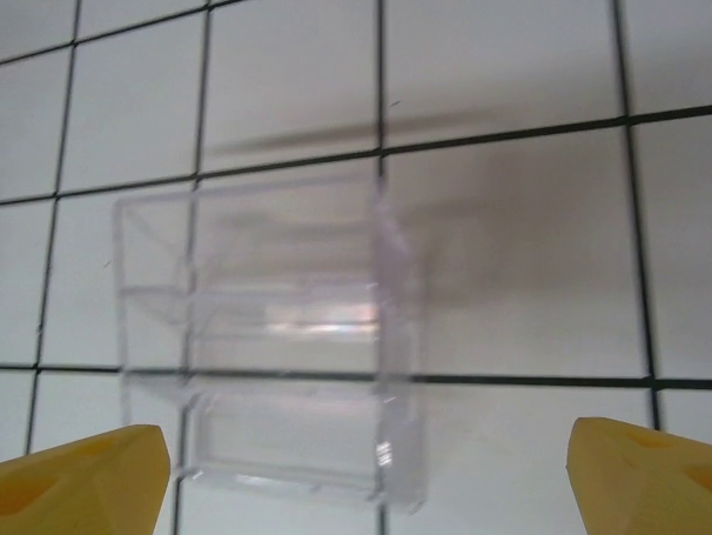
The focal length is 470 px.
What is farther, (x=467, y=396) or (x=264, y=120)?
(x=264, y=120)

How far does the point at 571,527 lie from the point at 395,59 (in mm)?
206

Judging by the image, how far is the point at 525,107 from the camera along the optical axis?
19.4cm

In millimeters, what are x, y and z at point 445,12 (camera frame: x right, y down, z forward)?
(41, -117, 213)

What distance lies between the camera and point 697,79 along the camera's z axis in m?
0.17

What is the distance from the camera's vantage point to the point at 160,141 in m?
0.26

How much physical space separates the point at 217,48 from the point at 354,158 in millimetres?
108

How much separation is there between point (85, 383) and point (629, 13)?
1.009 feet

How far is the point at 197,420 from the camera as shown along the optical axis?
8.56 inches

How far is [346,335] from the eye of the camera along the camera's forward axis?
201mm

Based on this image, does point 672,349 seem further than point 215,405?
No

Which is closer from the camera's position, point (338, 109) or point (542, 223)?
point (542, 223)

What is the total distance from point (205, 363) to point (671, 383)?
0.19m

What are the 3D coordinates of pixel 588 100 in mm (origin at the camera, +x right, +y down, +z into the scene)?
(93, -67, 186)

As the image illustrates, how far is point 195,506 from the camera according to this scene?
0.21 meters

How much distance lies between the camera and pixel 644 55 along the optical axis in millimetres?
182

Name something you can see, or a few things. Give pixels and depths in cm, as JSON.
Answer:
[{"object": "tray", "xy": [275, 342], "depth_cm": 21.1}]

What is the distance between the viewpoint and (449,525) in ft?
0.57
